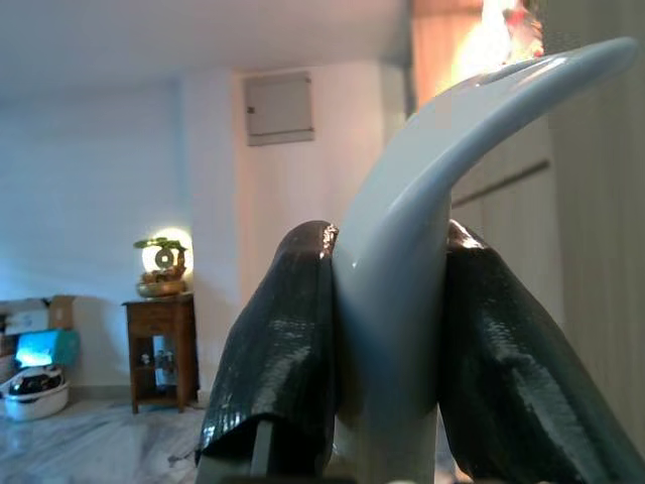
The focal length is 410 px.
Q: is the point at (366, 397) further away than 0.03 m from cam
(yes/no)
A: Yes
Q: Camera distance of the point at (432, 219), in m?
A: I'd estimate 0.060 m.
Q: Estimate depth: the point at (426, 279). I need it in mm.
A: Roughly 64 mm.
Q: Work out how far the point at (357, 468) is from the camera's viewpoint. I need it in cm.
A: It's roughly 7.7 cm from the lens.
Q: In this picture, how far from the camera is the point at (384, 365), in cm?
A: About 6.7 cm.
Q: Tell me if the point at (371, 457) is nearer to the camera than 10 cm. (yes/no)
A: Yes
